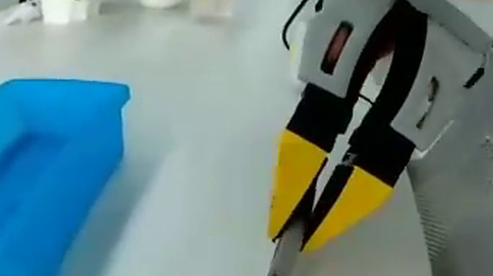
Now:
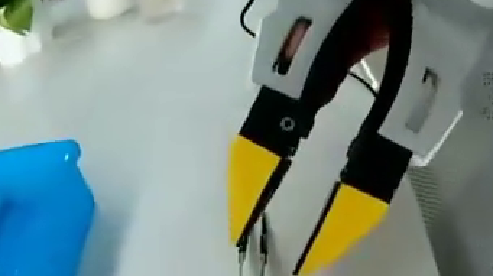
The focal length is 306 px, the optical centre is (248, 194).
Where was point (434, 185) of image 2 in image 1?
[438, 214]
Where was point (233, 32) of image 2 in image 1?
[271, 46]
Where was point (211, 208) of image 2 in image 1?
[236, 185]
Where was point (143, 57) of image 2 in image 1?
[187, 48]
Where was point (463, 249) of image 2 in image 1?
[458, 272]
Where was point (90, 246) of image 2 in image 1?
[109, 191]
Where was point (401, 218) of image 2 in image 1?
[406, 233]
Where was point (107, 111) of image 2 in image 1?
[146, 84]
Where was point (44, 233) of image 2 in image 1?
[76, 155]
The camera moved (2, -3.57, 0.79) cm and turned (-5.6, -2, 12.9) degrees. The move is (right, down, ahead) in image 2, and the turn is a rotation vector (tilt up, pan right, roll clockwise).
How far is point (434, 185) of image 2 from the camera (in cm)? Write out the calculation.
Same point in image 1: (438, 214)
Lens distortion: too large to triangulate
Depth by eye: about 21.4 cm
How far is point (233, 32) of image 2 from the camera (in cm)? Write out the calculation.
Same point in image 1: (271, 46)
Lens distortion: too large to triangulate
Depth by eye: about 42.3 cm
